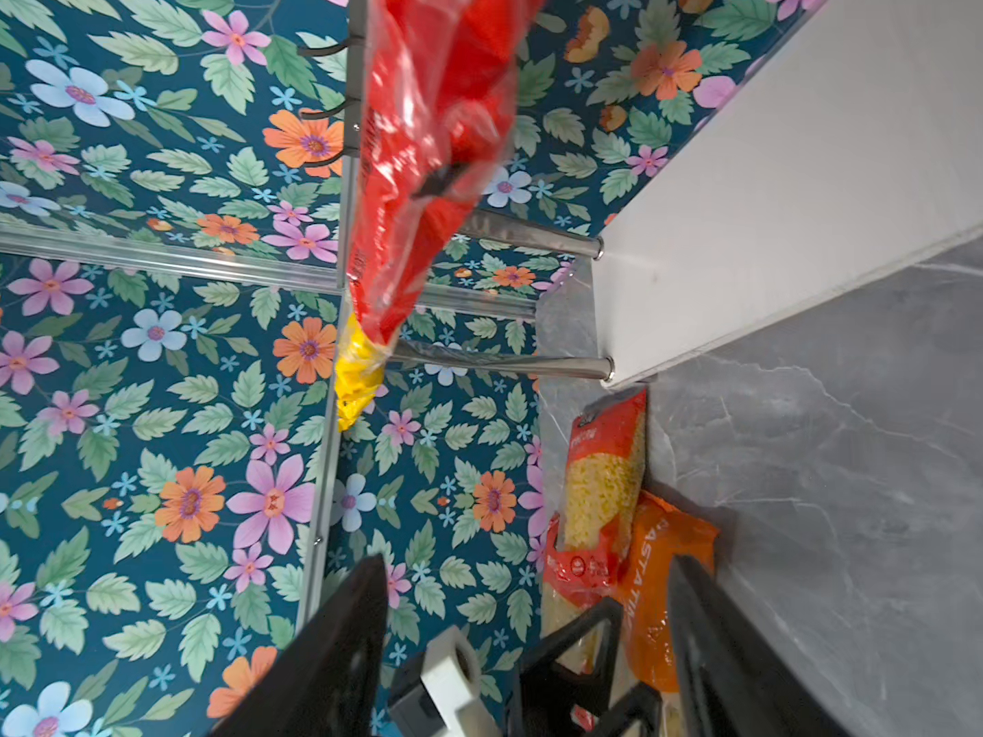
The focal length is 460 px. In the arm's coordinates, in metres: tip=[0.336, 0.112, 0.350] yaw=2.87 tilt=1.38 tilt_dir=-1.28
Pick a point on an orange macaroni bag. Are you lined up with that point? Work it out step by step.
Orange macaroni bag: pixel (668, 532)
Going straight down, the gripper lands at: (517, 576)
Error right in the picture ≈ -0.341 m, ignoring height (the point only appears right of the landing spot because of the viewpoint)
Error up in the picture ≈ 0.046 m
Picture right, in the arm's axes = (cos(yaw), sin(yaw)) = (cos(2.87), sin(2.87)) = (-0.963, 0.268)
Picture up, in the arm's axes = (-sin(yaw), cos(yaw)) = (-0.268, -0.963)
Move = error right × picture right + error up × picture up = -0.341 × (-0.963, 0.268) + 0.046 × (-0.268, -0.963) = (0.316, -0.136) m
Goal = tip + move = (0.336, 0.112) + (0.316, -0.136) = (0.652, -0.024) m
Distance to move = √(0.316² + (-0.136)²) = 0.344 m
Lined up (within 0.02 m)? 0.344 ≥ 0.02, so no
